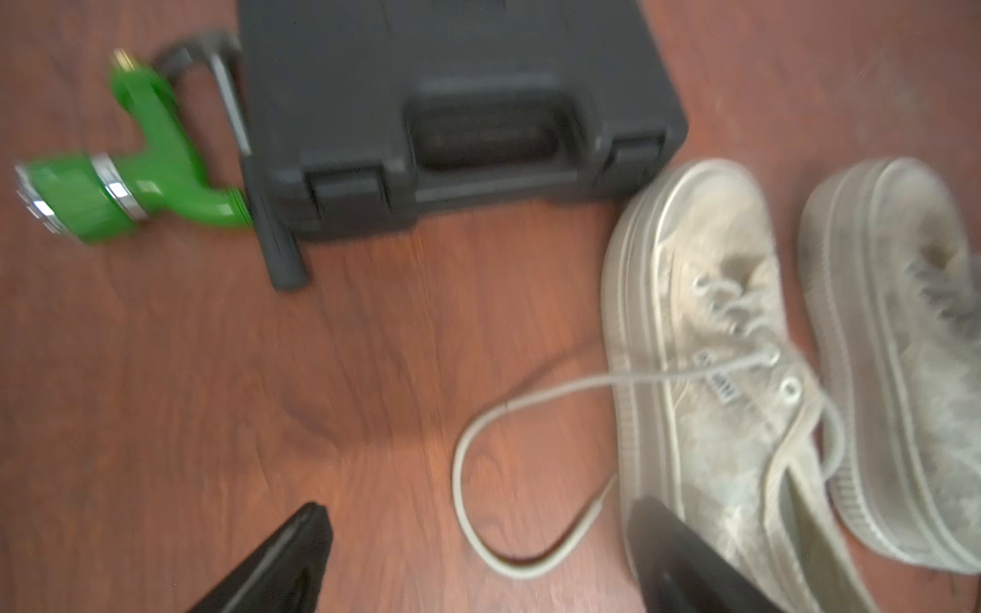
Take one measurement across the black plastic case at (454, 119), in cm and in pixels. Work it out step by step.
Actual size ≈ 22.7 cm
Opposite edges: (249, 119), (685, 119)
Size in pixels = 685 − 249 = 436 px
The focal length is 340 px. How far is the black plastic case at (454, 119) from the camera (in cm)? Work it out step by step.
Depth = focal length × actual size / size in pixels = 340 × 22.7 / 436 = 17.7 cm
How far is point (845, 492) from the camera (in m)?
0.217
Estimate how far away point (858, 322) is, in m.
0.227
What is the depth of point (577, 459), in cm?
20.6
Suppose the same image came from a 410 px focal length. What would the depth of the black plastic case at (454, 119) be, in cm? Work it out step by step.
Depth = focal length × actual size / size in pixels = 410 × 22.7 / 436 = 21.3 cm
